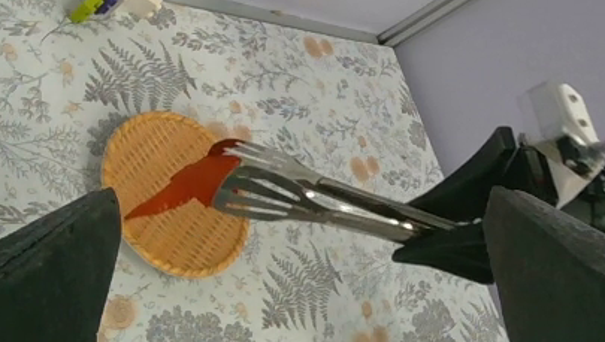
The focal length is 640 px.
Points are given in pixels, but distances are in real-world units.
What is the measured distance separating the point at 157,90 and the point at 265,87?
18.2cm

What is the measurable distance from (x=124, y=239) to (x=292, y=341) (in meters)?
0.233

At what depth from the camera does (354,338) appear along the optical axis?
795 millimetres

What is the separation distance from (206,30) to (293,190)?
0.465 m

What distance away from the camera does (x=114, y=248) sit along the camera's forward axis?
0.146m

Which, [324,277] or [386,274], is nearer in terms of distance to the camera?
[324,277]

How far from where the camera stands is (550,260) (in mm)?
110

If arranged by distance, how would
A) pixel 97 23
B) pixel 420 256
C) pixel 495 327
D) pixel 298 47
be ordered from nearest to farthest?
pixel 420 256 < pixel 97 23 < pixel 298 47 < pixel 495 327

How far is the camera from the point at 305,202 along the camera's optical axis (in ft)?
1.370

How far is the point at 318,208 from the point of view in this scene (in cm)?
42.4

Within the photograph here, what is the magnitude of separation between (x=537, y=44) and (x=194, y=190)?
0.800 metres

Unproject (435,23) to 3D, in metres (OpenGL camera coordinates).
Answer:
(0.243, 0.271, -1.152)

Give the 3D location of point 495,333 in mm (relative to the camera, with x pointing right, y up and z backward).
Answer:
(310, -259, -1046)

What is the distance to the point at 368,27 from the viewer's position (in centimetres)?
114.5

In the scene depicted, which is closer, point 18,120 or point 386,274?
point 18,120

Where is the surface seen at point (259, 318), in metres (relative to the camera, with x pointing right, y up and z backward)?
(-0.046, -0.156, -0.699)

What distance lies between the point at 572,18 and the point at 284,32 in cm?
46.0

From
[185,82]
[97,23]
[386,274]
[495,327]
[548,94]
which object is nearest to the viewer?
[548,94]

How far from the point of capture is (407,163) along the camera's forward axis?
3.456ft

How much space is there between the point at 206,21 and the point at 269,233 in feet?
0.944

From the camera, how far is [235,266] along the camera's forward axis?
2.296 ft

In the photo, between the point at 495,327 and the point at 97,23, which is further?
the point at 495,327

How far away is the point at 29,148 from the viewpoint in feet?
1.895
